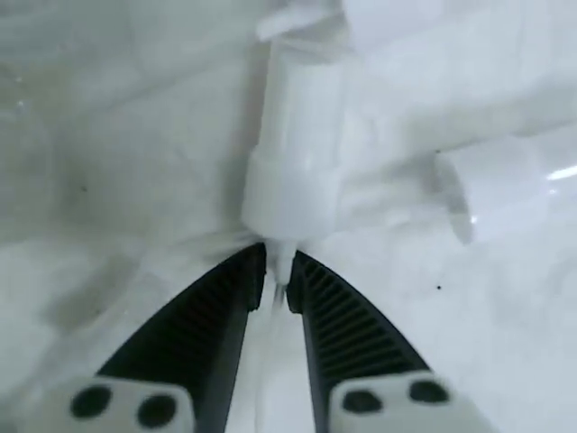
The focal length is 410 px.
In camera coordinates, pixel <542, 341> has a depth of 5 inches.
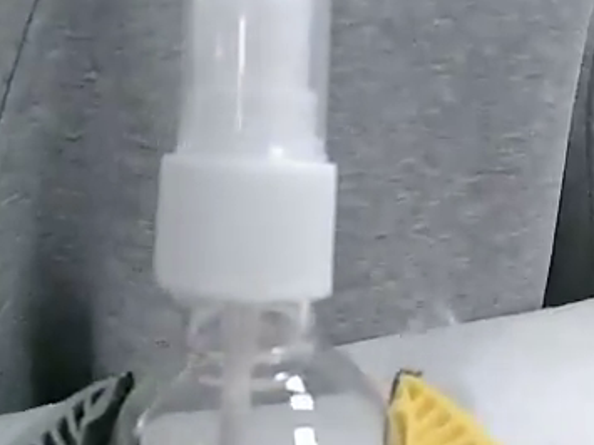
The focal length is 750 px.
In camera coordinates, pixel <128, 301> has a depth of 10 inches.
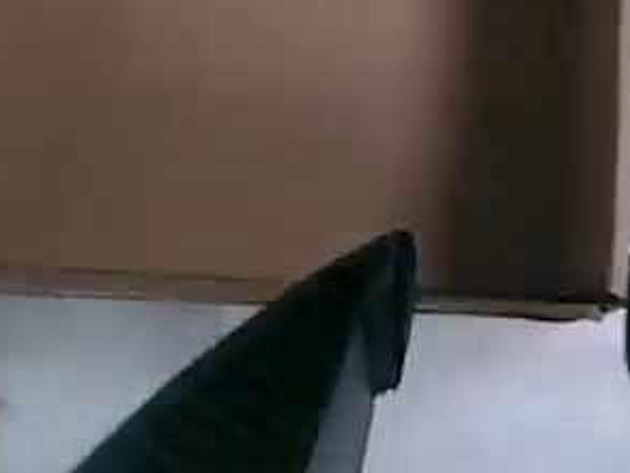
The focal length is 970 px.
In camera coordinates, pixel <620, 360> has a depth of 8 inches.
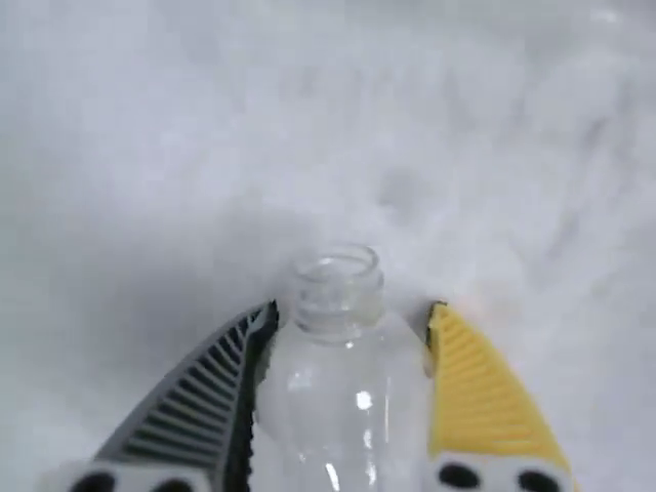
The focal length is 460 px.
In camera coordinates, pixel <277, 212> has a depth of 5 inches.
